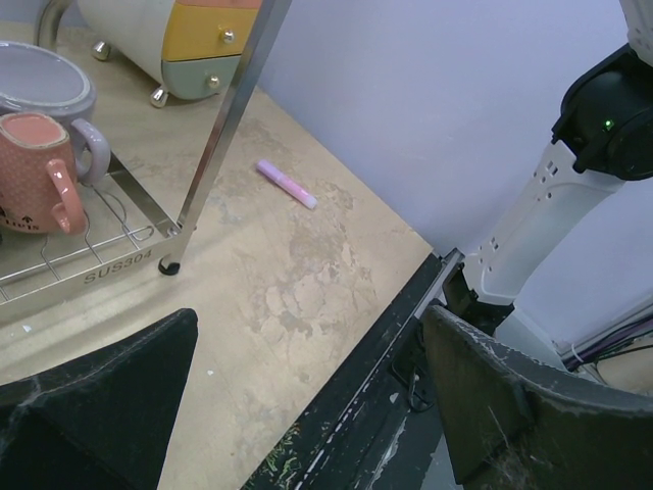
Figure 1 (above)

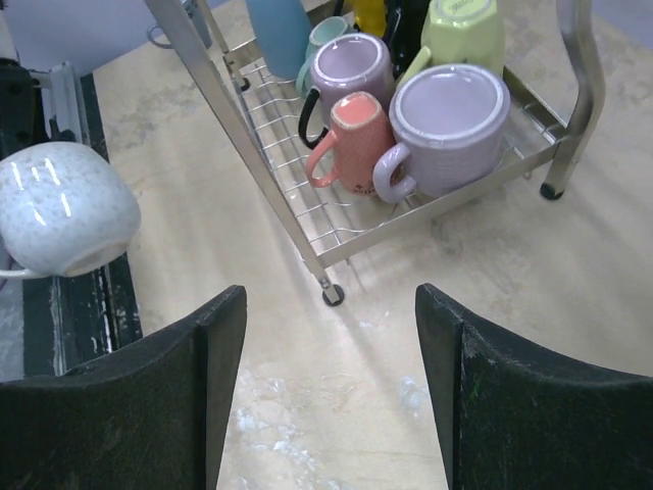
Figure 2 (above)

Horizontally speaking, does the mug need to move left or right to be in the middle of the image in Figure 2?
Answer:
right
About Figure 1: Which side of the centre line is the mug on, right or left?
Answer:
left
